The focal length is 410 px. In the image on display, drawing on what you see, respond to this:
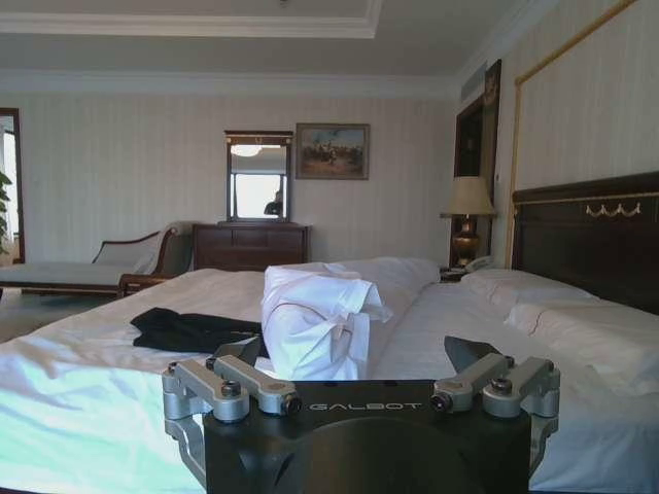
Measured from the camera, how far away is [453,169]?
4.349 metres

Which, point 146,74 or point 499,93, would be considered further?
point 146,74

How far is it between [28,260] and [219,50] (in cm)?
315.4

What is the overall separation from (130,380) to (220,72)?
400.5 cm

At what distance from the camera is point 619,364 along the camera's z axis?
1064mm

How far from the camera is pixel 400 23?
122.04 inches

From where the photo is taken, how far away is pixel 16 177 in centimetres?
440.2

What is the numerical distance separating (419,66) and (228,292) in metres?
3.192

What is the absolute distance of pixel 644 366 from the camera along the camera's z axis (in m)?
1.011

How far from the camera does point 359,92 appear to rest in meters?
4.289

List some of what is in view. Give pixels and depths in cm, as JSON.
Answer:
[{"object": "white garment", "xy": [314, 320], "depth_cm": 91.1}]

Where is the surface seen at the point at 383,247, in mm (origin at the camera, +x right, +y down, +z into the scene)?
(559, -47, 4436)

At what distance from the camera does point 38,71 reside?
4.258 metres

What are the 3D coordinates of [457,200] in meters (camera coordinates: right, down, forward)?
(0.951, -0.392, 3.083)

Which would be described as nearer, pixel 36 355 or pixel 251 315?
pixel 36 355

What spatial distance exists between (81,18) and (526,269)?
12.842 feet

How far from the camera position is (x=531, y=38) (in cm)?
263.9

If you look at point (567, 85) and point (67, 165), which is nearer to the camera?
point (567, 85)
